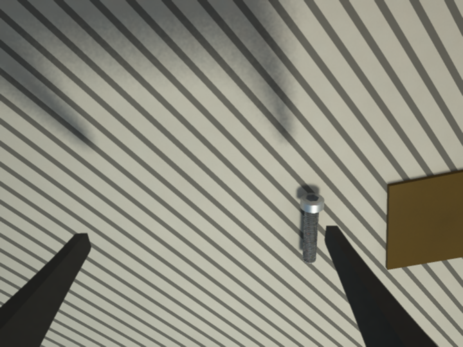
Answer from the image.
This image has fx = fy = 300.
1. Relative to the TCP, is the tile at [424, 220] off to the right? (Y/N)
Y
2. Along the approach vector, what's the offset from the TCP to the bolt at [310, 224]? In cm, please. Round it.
About 4 cm, forward only.
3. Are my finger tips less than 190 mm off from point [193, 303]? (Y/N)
Y
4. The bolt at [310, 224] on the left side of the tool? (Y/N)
N
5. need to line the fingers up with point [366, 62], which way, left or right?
Pretty sure it's right.
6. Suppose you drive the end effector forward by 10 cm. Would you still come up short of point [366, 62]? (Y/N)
N
